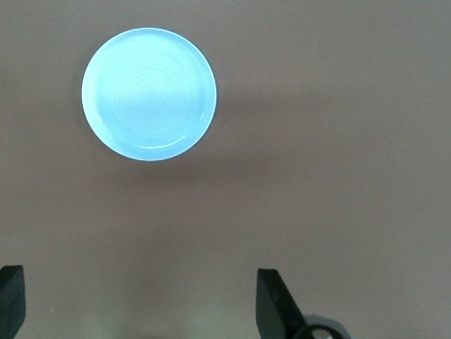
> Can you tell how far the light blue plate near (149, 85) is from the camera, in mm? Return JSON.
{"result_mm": 555}
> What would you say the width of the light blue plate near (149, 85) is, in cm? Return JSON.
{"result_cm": 18.4}
